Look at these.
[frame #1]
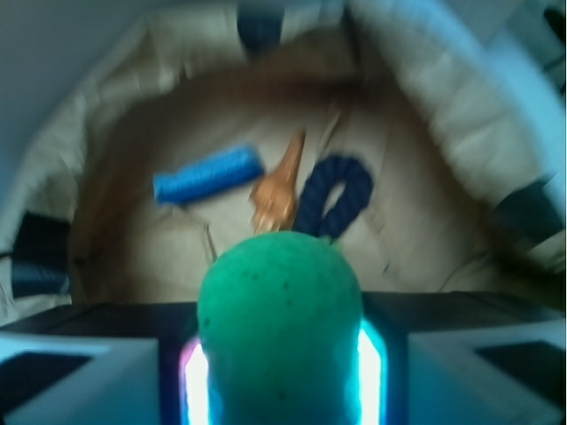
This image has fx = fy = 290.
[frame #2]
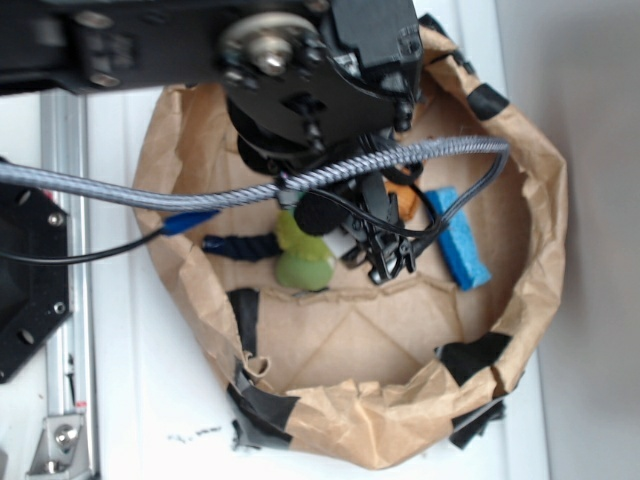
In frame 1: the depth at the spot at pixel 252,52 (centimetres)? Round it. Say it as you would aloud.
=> Fifteen centimetres
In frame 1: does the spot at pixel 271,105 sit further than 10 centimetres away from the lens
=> Yes
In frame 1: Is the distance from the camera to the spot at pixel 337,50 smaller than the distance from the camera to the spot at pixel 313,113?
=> Yes
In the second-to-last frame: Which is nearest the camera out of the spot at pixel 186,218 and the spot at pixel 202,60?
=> The spot at pixel 202,60
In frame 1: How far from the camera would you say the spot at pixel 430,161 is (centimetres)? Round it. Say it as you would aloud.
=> Nineteen centimetres
